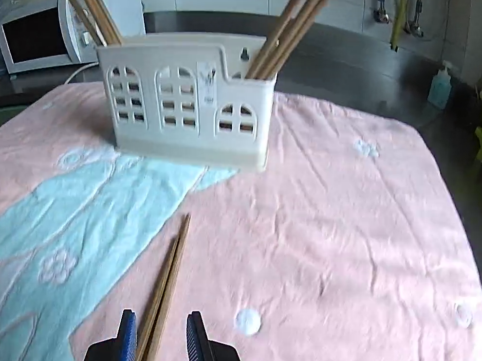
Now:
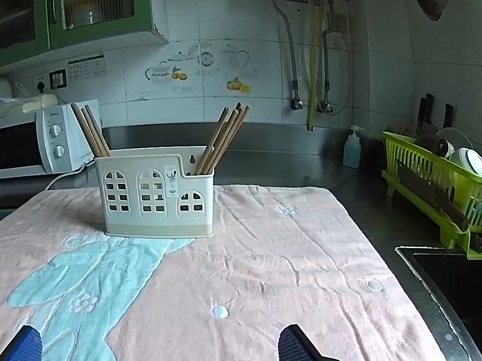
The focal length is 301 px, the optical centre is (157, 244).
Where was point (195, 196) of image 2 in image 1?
[244, 111]
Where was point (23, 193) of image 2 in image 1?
[47, 86]
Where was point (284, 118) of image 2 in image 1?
[365, 29]
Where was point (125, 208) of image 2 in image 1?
[139, 118]
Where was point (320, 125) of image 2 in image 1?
[406, 48]
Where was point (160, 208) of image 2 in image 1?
[189, 123]
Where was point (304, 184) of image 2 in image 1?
[384, 111]
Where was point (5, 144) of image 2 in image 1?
[26, 34]
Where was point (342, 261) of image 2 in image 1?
[433, 259]
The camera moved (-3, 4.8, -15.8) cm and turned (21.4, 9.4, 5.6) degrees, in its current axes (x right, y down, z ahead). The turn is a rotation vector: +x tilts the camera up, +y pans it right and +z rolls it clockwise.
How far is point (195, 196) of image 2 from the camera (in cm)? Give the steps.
In image 1: (244, 111)
Lens distortion: too large to triangulate
Depth ≈ 47.6 cm
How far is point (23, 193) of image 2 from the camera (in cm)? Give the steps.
In image 1: (47, 86)
Lens distortion: too large to triangulate
Depth ≈ 90.6 cm
